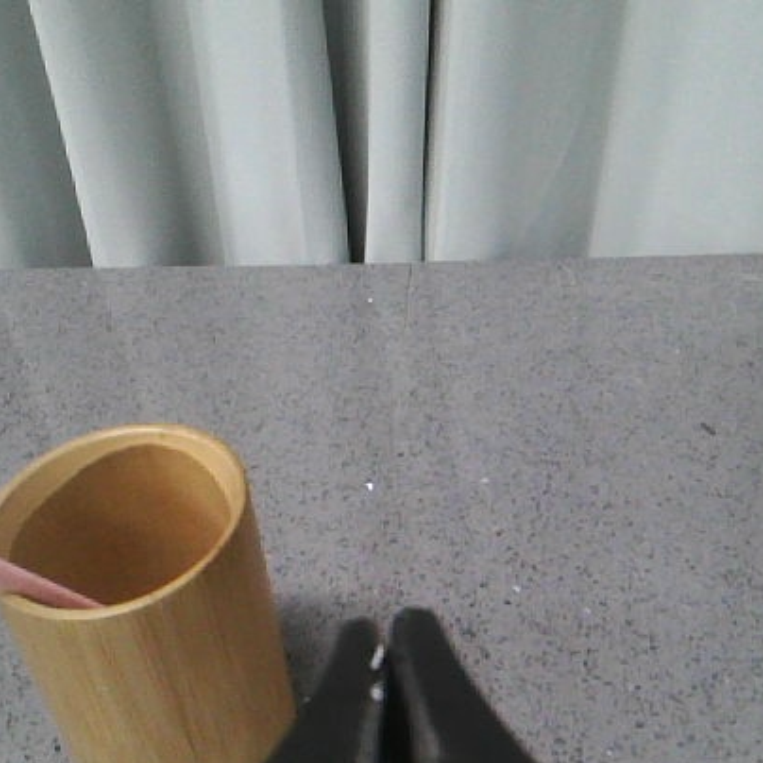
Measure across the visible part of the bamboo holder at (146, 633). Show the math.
Physical size ~ 7.3 cm
Opposite edges: (30, 672), (272, 604)
Size in the image = sqrt((272 - 30)**2 + (672 - 604)**2) = 251 px
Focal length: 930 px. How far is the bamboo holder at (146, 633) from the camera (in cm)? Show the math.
Distance = focal length * physical size / size in the image = 930 * 7.3 / 251 = 27.0 cm
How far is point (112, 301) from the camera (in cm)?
63.4
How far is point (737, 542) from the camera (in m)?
0.43
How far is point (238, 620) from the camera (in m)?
0.28
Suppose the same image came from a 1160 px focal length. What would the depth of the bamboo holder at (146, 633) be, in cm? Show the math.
Distance = focal length * physical size / size in the image = 1160 * 7.3 / 251 = 33.7 cm
